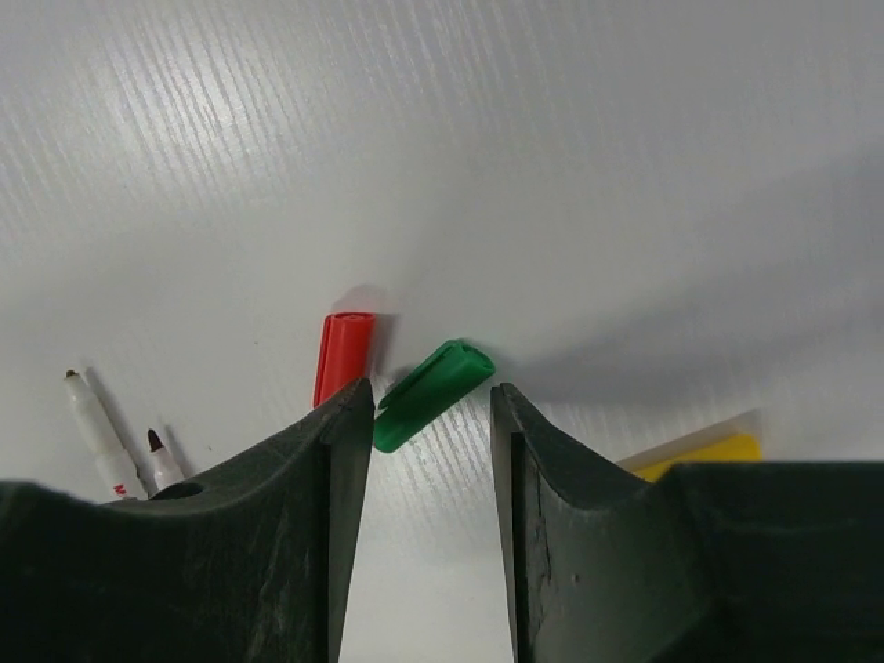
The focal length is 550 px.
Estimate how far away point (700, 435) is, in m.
0.150
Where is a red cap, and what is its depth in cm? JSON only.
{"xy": [346, 348], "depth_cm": 15.0}
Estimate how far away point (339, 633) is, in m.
0.108
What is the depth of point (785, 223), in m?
0.130
